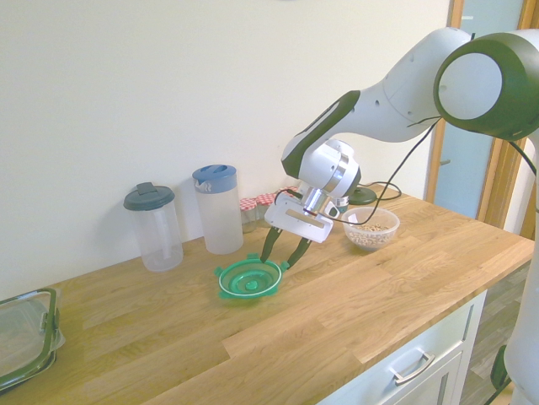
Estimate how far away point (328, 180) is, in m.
0.716
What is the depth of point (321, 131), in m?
0.627
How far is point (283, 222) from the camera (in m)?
0.813
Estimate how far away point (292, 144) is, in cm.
71.2
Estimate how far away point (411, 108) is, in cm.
49.8
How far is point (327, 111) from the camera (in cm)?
62.9
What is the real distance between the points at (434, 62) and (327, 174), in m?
0.308
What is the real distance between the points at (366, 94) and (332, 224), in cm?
40.6
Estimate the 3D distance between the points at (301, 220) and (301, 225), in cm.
1.4
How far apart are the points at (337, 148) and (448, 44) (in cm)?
36.6
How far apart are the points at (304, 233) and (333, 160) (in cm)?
22.8
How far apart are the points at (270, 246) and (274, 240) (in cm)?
1.7
